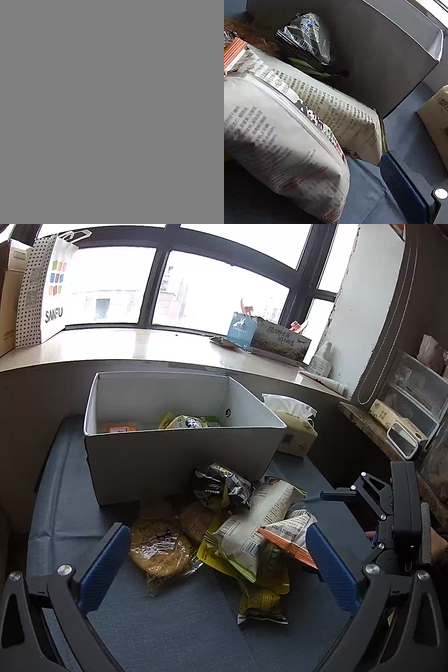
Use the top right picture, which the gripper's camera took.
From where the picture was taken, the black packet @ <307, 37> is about 16.7 centimeters away.
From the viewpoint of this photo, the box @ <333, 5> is 20.3 centimeters away.
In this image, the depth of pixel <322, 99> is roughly 15.4 centimeters.
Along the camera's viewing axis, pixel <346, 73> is 22.3 centimeters out.
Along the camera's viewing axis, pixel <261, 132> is 9.4 centimeters out.
